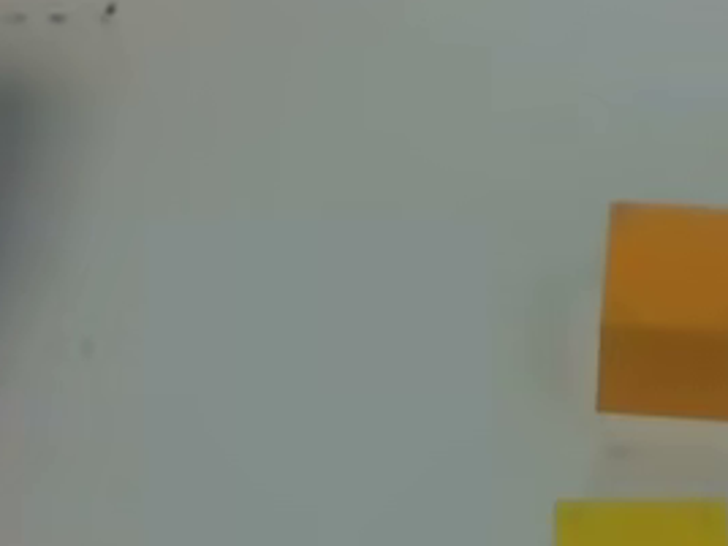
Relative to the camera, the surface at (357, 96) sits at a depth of 514 mm.
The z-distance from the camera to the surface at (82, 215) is 491 mm.
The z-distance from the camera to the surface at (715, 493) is 403 mm.
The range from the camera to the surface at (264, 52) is 532 mm.
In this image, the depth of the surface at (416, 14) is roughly 536 mm.
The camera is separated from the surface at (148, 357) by 452 mm.
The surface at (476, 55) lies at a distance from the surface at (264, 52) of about 68 mm.
